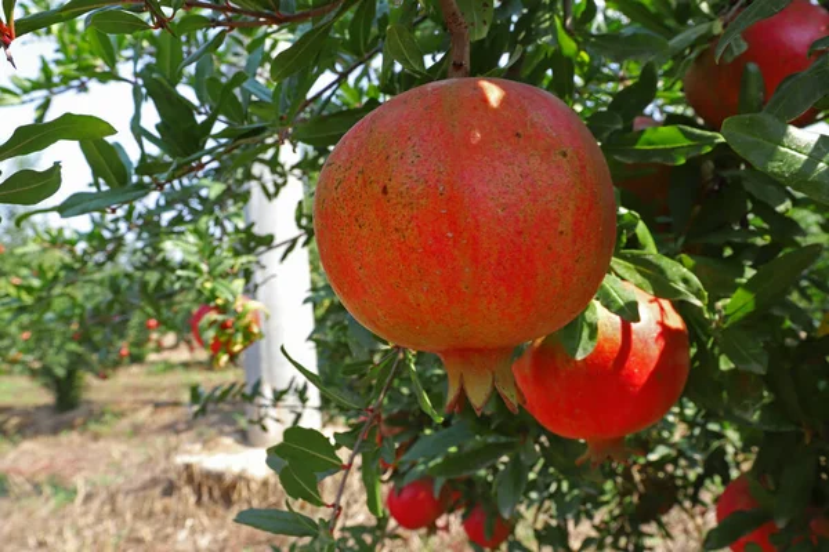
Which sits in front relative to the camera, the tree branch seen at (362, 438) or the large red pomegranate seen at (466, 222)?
the large red pomegranate
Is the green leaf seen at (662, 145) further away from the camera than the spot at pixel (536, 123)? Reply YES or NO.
YES
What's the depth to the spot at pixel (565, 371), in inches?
approximately 19.9 inches
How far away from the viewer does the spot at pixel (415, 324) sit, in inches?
approximately 15.1 inches
